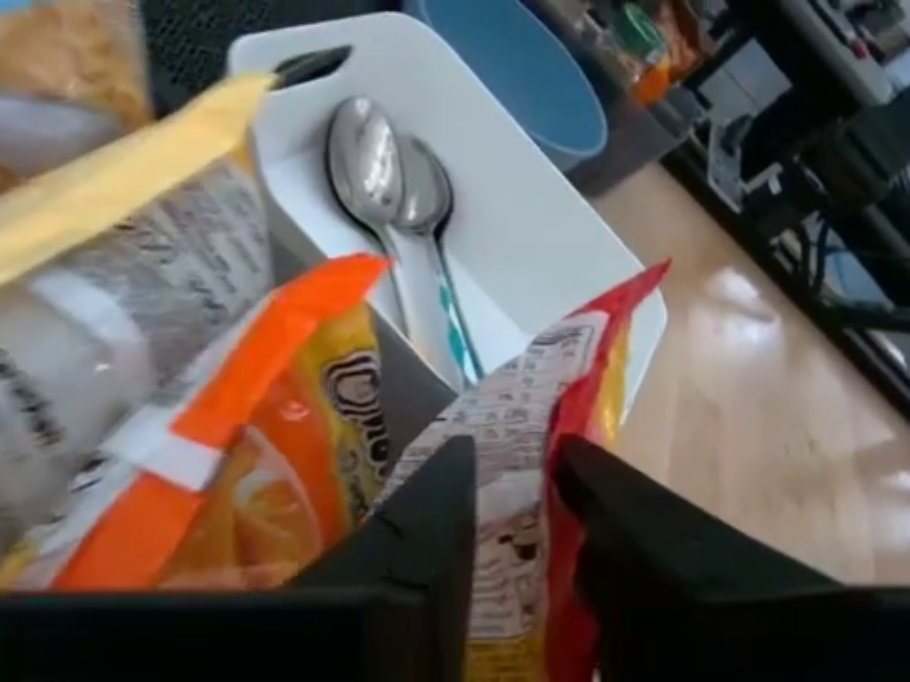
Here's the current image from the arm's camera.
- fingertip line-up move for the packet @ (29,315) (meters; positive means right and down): -0.076, -0.028
